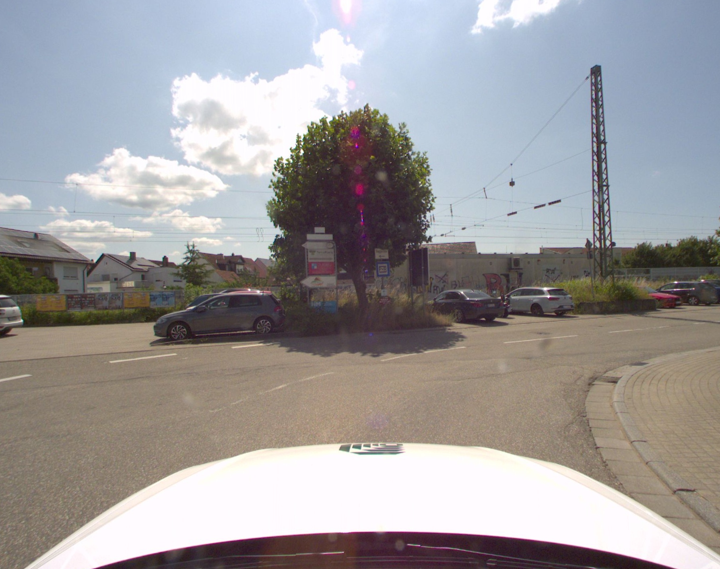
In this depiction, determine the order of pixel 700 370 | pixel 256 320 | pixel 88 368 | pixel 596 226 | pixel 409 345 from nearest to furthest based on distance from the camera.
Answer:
pixel 700 370
pixel 88 368
pixel 409 345
pixel 256 320
pixel 596 226

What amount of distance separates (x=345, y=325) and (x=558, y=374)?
8.05m

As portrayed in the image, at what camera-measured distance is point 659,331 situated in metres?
12.3

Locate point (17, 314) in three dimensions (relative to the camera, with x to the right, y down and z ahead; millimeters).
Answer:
(-13706, 1217, 15812)

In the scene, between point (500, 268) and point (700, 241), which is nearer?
point (500, 268)

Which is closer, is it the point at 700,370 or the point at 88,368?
the point at 700,370

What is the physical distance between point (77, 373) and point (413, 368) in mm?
7003

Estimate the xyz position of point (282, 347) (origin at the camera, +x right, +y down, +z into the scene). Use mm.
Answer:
(-2164, 1746, 10923)

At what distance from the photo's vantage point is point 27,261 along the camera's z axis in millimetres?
42706

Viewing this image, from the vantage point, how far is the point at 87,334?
15.2 metres

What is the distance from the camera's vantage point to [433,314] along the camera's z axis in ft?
50.7

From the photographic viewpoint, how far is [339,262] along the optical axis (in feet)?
56.4

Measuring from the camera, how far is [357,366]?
8.10m

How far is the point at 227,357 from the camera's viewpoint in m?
9.61

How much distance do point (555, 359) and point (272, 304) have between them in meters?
8.76

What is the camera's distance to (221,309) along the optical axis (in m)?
12.8

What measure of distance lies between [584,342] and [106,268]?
6843cm

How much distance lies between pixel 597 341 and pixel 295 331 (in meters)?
9.10

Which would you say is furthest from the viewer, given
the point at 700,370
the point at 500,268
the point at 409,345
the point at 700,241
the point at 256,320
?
the point at 700,241

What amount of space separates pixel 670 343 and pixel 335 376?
9.14 metres

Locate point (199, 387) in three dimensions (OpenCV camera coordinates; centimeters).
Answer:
(-270, 171, 655)

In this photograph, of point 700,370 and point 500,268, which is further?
point 500,268

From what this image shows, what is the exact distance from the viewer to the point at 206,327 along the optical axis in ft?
41.5
